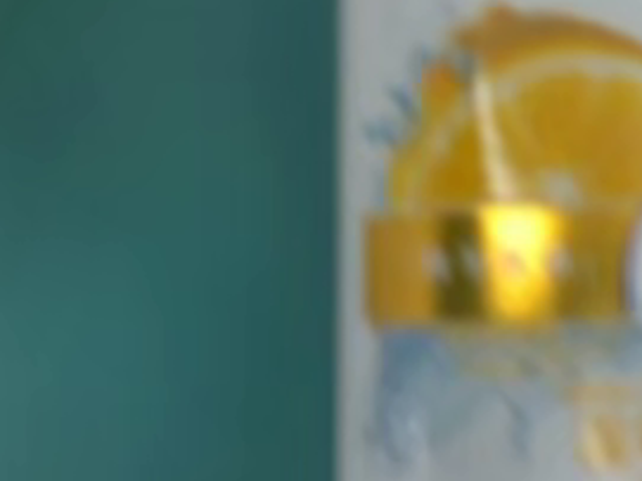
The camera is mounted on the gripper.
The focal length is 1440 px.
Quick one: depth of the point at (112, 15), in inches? I'd say 8.1 in.
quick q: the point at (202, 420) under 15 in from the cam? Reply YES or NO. YES
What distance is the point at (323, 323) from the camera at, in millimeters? Estimated at 198 mm.
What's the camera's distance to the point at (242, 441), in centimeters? Roughly 20.0 cm from the viewpoint.
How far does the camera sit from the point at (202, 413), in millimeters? I'd say 201 mm.
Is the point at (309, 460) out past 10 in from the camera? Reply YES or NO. NO
